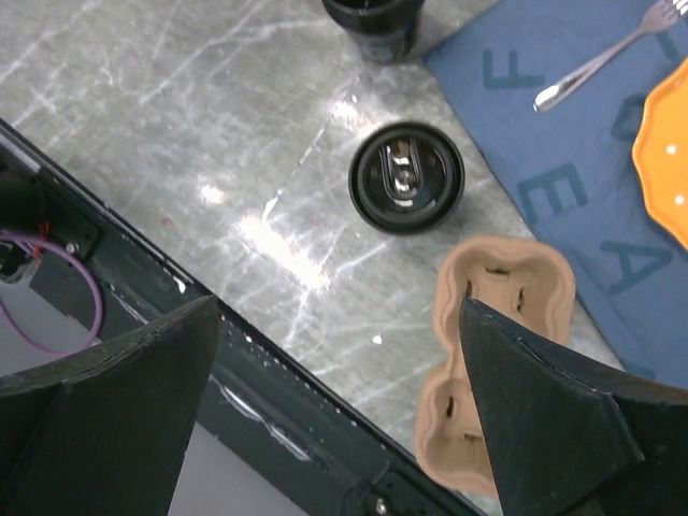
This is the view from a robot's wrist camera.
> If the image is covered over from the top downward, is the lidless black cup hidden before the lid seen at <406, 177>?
yes
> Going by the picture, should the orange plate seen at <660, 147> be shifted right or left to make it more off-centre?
right
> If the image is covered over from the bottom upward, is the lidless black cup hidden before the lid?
no
